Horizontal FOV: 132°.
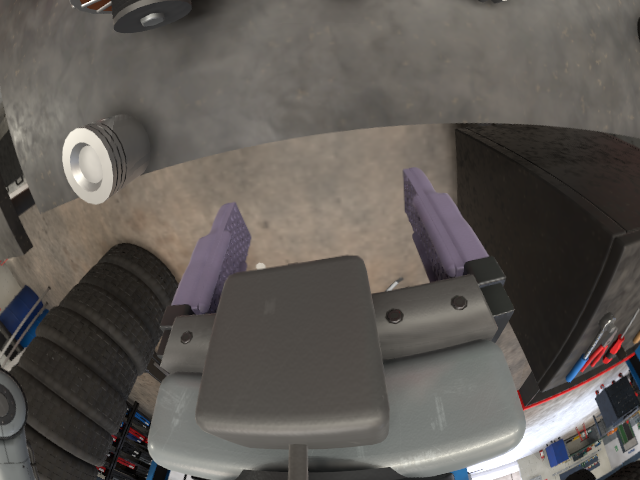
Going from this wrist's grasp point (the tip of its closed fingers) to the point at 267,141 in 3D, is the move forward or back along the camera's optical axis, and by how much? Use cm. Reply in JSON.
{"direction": "forward", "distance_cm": 8.8}

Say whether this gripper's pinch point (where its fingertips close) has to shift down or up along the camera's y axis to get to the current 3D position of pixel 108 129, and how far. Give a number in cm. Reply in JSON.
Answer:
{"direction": "up", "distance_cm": 8.3}

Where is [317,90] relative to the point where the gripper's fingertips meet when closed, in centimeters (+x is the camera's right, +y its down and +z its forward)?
(-0.3, -11.0, 6.0)

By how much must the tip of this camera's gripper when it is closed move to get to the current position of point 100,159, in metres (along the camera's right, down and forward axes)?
(-0.200, -0.053, 0.031)

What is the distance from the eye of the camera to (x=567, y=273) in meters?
0.393

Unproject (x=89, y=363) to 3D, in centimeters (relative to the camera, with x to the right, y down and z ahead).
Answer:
(-100.5, 53.8, 82.6)

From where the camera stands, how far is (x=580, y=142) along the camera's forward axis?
0.580 metres

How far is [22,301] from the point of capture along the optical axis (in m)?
1.769

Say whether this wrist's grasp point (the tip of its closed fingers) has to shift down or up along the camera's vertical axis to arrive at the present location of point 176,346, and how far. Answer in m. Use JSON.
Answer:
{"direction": "down", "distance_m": 0.053}

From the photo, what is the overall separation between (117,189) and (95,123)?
71 millimetres

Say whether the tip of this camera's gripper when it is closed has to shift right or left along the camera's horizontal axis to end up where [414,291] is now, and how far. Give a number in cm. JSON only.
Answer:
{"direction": "right", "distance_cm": 2.5}

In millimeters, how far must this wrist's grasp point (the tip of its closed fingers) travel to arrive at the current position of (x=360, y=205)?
1103

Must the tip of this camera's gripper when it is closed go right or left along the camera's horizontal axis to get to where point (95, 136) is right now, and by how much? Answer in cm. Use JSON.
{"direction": "left", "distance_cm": 19.9}

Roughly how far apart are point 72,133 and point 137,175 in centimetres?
9.0

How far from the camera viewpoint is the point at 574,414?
362.7 centimetres

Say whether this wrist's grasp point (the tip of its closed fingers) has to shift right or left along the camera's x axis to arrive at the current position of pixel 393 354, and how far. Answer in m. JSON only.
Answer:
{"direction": "right", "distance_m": 0.016}

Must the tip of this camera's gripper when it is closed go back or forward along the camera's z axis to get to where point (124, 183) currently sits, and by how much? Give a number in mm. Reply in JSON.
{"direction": "forward", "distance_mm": 70}

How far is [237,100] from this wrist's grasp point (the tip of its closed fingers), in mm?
148

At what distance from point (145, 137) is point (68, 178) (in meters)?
0.097

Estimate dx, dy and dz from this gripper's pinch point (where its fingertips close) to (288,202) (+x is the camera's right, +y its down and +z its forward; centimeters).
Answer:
(-14.4, -15.0, 109.2)
